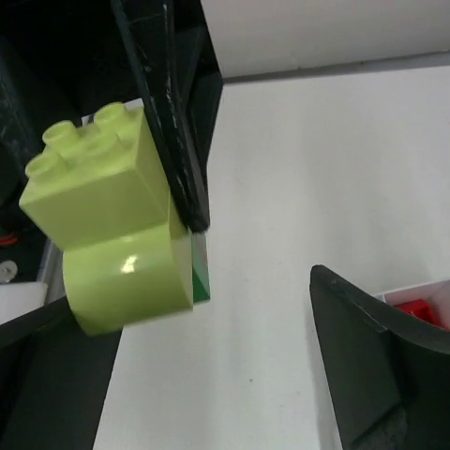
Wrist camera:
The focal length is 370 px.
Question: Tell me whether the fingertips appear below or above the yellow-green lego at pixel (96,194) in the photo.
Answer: Below.

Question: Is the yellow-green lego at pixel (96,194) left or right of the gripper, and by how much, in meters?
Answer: 0.028 m left.

